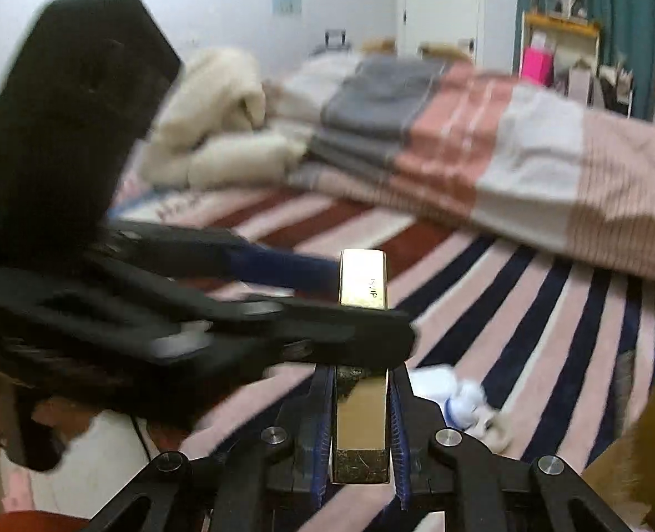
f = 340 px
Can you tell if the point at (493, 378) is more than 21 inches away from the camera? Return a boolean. False
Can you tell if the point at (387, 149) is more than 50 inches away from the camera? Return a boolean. False
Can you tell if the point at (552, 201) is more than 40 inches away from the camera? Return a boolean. False
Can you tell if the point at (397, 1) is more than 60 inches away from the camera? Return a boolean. True
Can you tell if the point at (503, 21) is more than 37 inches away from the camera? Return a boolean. True
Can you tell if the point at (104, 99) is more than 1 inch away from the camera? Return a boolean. True
